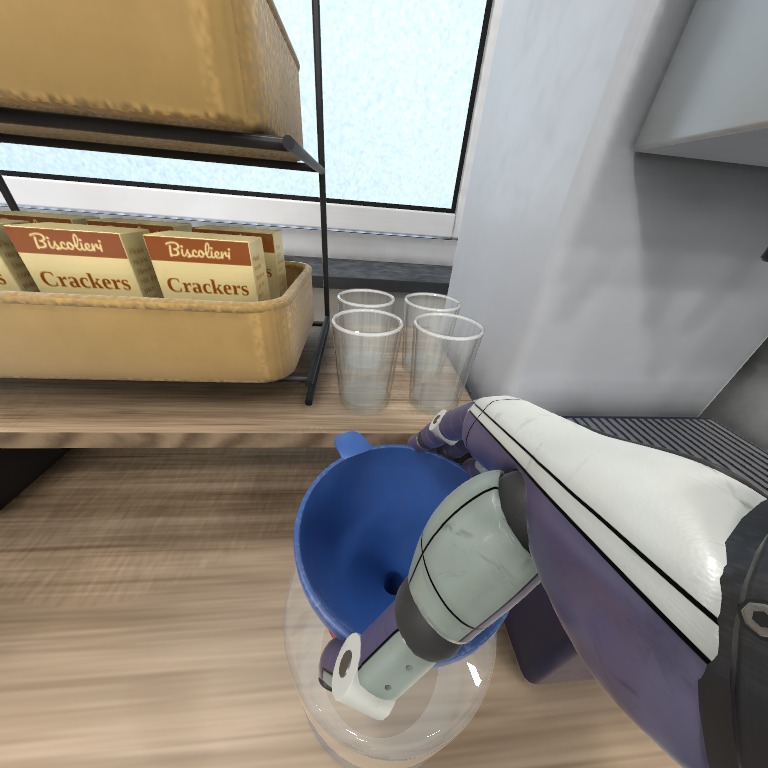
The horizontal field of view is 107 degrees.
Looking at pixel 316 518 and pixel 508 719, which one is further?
pixel 508 719

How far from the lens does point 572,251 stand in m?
0.212

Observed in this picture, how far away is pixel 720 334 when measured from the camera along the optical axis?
26.2cm

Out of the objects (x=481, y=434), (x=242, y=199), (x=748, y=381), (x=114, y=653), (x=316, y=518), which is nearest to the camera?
(x=481, y=434)

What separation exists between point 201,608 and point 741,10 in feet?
1.756

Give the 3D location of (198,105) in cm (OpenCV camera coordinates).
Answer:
(-10.9, -16.4, 16.6)

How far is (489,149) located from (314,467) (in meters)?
0.466

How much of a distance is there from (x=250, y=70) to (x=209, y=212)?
796 mm

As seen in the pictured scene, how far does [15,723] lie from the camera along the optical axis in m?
0.207

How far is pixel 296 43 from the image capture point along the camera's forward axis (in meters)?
0.647

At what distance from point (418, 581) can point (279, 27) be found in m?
0.359

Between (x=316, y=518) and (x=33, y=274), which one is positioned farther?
(x=33, y=274)

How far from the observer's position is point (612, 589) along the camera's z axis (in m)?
0.044

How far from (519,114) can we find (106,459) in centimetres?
65.7

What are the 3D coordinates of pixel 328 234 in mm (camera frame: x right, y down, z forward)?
(-169, -455, 857)

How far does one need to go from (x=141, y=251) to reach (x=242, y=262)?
0.311ft

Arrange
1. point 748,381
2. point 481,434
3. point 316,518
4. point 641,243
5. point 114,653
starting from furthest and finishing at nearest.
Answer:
1. point 748,381
2. point 114,653
3. point 641,243
4. point 316,518
5. point 481,434

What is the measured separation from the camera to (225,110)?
0.557 ft

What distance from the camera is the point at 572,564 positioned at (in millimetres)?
51

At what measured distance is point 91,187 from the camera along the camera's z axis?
29.13 inches

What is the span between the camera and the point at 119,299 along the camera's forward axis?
22.1 centimetres

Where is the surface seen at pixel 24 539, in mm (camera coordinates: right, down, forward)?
(-398, 172, 311)
